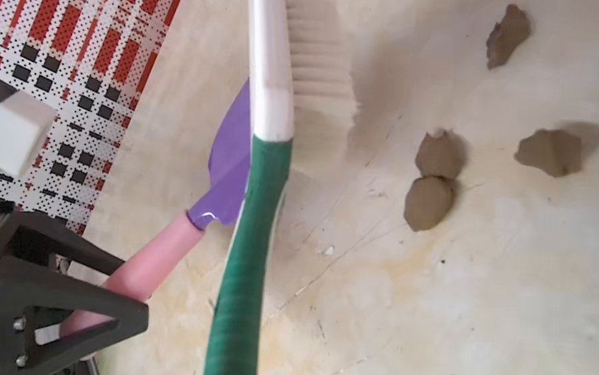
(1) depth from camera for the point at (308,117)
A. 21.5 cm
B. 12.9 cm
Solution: B.
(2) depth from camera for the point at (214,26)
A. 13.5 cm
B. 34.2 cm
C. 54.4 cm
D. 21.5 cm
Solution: C.
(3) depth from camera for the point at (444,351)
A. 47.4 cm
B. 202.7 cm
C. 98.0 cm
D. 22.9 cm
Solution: D.
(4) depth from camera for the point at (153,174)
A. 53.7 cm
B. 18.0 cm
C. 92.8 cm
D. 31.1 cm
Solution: A.
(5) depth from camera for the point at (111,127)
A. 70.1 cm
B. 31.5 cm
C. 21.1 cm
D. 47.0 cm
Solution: A.
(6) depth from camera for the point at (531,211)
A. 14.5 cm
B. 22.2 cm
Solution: B.
